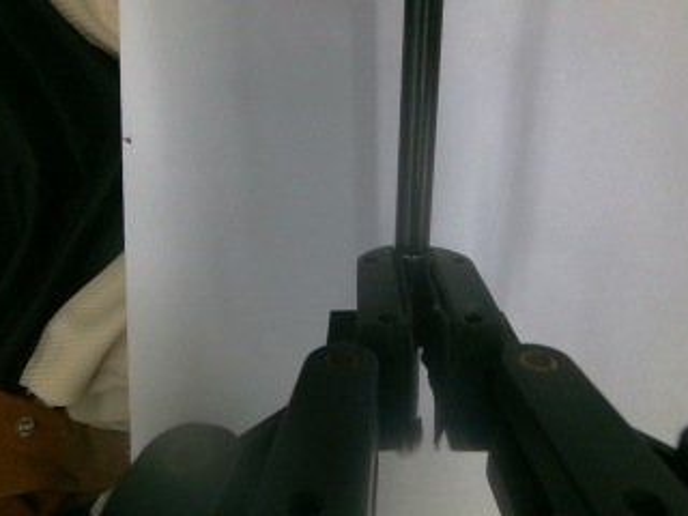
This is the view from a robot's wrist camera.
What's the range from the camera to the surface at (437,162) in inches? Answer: 5.8 inches
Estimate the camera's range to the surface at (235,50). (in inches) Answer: 5.9 inches
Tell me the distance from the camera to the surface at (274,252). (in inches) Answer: 6.2 inches
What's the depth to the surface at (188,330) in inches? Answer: 6.5 inches
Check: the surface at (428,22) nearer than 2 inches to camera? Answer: no
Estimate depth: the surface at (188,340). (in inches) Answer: 6.5 inches
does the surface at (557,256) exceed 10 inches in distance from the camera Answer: no
